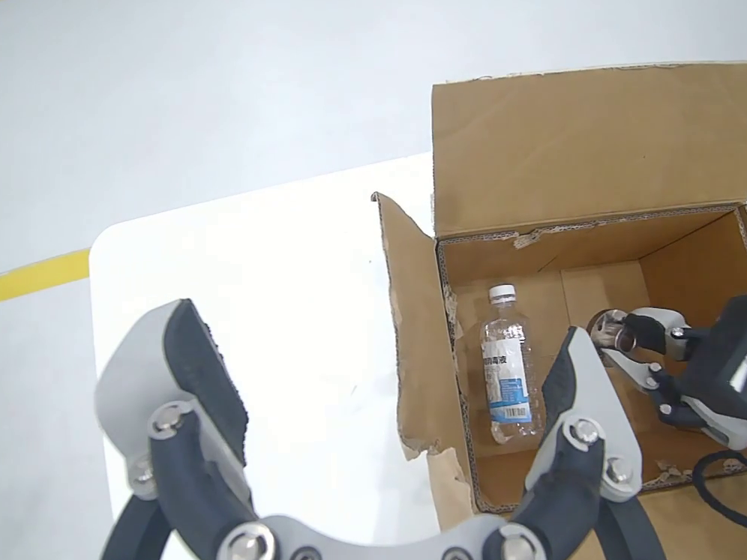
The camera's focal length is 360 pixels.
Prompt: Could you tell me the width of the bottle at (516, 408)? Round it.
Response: 2 inches

